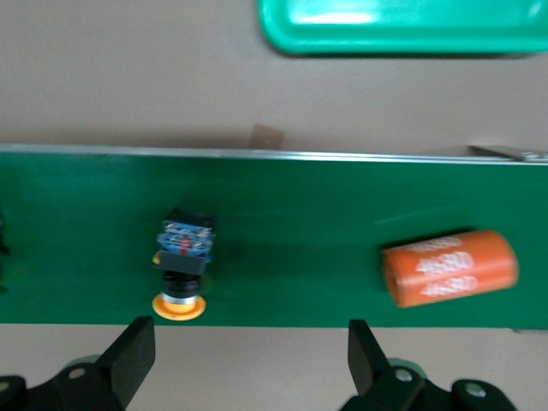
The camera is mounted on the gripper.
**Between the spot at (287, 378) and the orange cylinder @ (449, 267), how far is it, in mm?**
Estimated: 250 mm.

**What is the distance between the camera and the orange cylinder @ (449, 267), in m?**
The camera is 0.248 m from the orange cylinder @ (449, 267).

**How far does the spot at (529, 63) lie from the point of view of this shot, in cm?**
It's about 28.5 cm away.

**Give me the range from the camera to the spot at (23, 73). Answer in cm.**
Roughly 28.0 cm from the viewpoint.

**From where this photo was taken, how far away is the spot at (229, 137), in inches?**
It's roughly 11.9 in from the lens.

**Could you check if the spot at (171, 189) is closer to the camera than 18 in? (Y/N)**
Y

